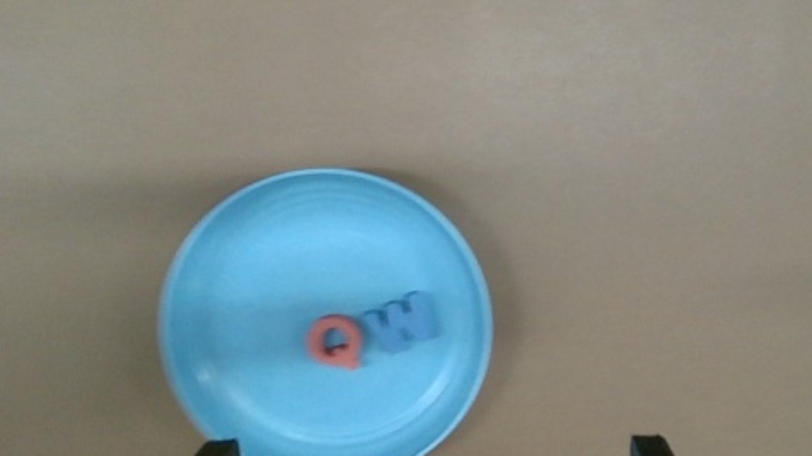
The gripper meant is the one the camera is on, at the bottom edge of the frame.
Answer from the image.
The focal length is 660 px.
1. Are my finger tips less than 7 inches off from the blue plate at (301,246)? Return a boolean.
False
